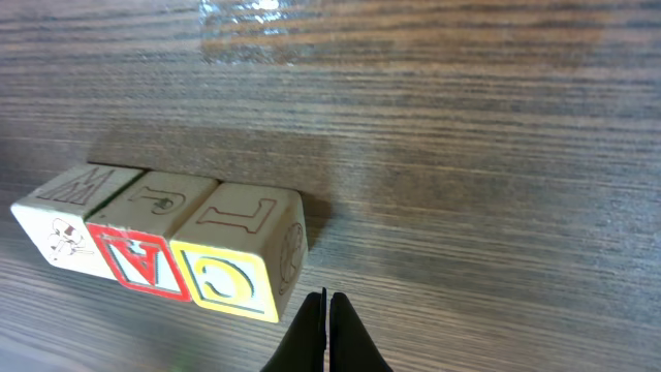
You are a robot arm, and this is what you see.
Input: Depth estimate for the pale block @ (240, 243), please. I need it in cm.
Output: Somewhere near 8.9 centimeters.
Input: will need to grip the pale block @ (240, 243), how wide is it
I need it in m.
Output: Probably around 0.041 meters.
